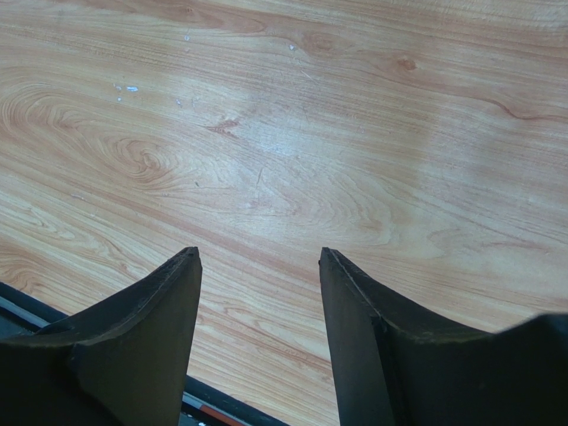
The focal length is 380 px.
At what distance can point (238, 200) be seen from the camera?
25.2 cm

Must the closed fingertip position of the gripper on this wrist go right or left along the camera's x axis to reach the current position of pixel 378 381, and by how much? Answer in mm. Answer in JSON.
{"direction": "right", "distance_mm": 28}

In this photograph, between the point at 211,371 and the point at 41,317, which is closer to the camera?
the point at 211,371

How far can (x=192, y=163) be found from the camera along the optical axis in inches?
10.05

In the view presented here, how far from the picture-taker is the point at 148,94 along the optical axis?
0.252m

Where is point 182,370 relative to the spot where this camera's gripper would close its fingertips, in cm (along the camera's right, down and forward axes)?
(-2.1, 3.1, -3.6)

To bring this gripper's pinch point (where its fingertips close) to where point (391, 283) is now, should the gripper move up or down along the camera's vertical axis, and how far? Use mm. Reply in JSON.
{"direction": "down", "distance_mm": 26}

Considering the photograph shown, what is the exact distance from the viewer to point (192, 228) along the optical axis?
0.268m

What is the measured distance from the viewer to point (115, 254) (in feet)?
0.976

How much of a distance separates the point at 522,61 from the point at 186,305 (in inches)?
7.49

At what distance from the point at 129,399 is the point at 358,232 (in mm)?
181

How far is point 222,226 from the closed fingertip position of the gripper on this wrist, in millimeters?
117

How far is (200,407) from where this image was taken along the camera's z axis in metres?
0.321

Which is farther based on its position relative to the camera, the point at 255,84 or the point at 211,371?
the point at 211,371

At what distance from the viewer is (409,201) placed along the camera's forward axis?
22.0cm

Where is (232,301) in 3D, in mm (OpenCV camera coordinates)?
(-38, 64, 274)

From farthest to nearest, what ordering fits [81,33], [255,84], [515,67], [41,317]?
[41,317], [81,33], [255,84], [515,67]

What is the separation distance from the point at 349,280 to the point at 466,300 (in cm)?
15.0

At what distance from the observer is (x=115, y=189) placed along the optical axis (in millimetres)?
281

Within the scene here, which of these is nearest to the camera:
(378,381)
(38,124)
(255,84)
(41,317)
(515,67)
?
(378,381)

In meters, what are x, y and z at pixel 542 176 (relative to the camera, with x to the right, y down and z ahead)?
(0.130, -0.018, 0.198)

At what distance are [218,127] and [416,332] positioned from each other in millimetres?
203

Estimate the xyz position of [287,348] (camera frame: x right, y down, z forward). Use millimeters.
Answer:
(2, 96, 271)

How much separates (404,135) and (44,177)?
0.277 m

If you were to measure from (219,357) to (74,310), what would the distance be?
0.145 metres

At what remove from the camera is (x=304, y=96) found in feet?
0.729
